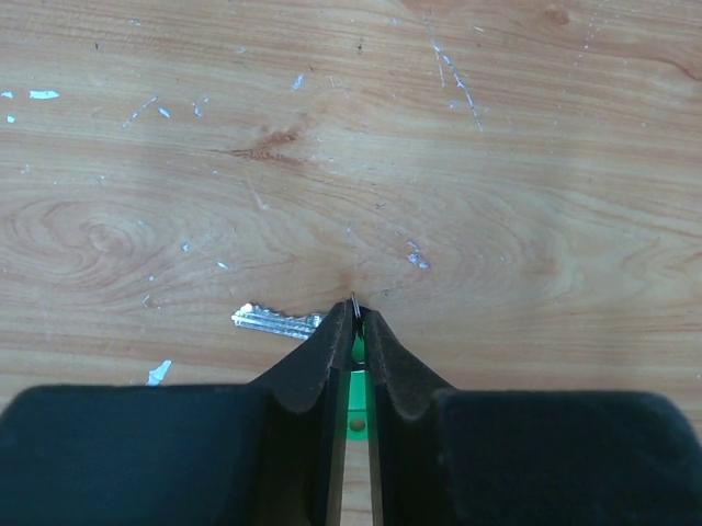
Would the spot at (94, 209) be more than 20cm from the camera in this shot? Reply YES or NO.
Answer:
NO
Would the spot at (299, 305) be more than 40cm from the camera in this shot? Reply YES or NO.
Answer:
NO
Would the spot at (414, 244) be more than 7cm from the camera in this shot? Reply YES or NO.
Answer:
YES
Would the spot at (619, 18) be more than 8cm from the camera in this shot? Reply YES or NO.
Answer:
YES
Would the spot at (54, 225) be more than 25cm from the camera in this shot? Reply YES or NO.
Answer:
NO
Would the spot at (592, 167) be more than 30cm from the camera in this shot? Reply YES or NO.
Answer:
NO
